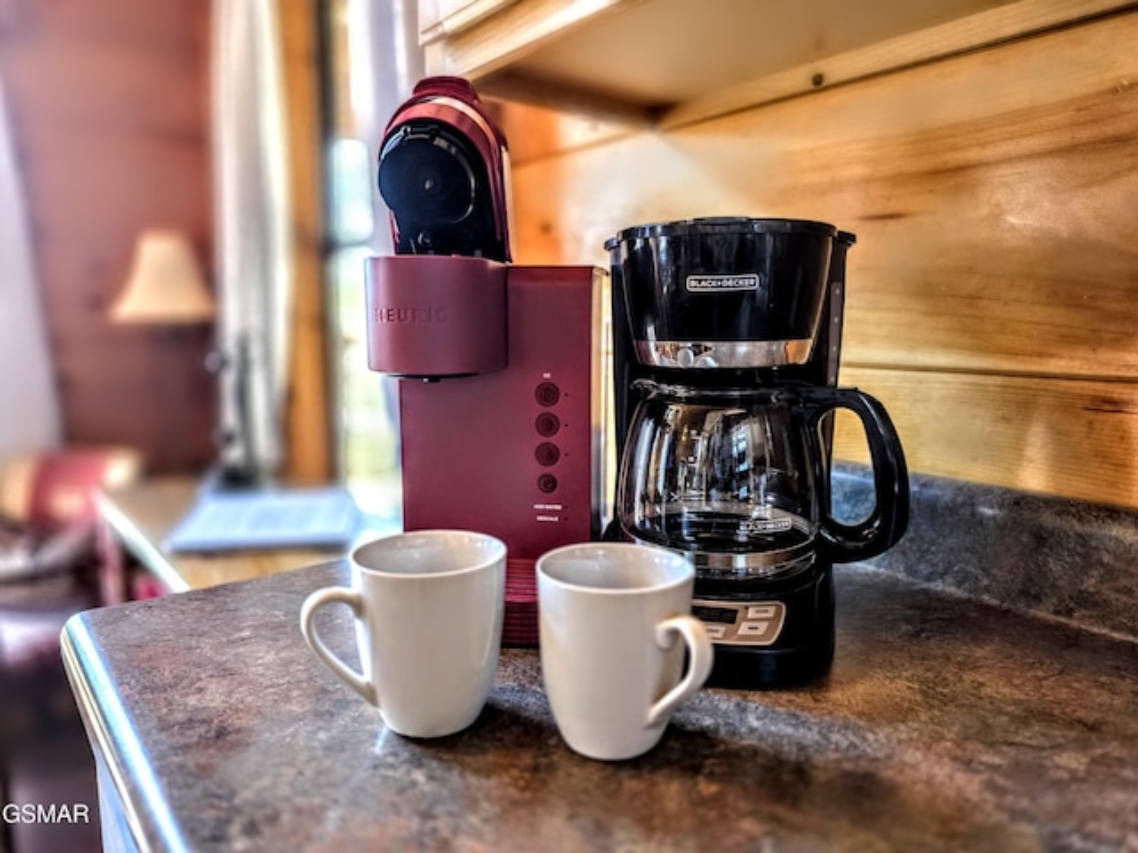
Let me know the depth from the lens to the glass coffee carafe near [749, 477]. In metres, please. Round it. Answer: Its depth is about 0.74 metres.
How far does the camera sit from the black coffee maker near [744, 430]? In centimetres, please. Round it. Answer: I'd estimate 72 centimetres.
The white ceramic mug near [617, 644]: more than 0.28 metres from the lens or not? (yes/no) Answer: Yes.
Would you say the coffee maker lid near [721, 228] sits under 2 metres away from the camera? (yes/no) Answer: Yes.
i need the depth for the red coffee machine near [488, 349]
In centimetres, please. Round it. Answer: 69 centimetres or so.
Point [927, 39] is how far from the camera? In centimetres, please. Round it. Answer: Roughly 79 centimetres.
